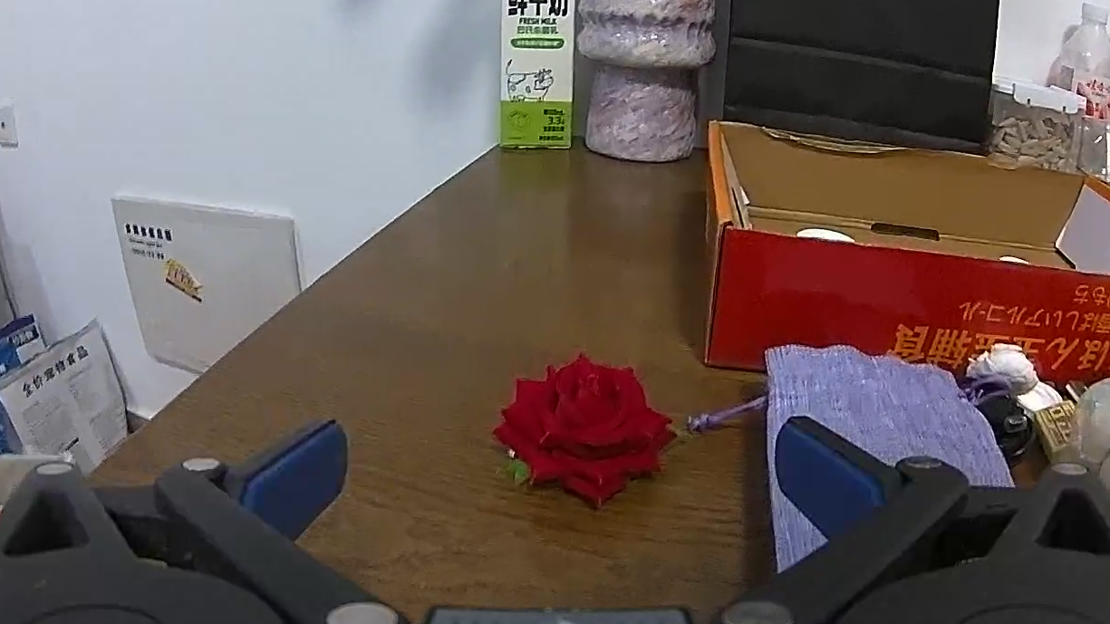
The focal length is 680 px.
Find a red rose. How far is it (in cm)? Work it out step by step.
Location: (585, 428)
Opposite edges: (527, 469), (641, 385)
Apparent size = sqrt((641 - 527)^2 + (469 - 385)^2) = 142 px
Physical size ≈ 5.3 cm
Distance from the camera = focal length * physical size / apparent size = 680 * 5.3 / 142 = 25.4 cm
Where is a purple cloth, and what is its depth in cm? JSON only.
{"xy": [892, 408], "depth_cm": 23.0}
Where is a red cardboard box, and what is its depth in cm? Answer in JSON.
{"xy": [1104, 290], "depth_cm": 25.3}
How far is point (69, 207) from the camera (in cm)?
108.5
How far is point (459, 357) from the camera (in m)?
0.32
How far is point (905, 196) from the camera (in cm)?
47.9
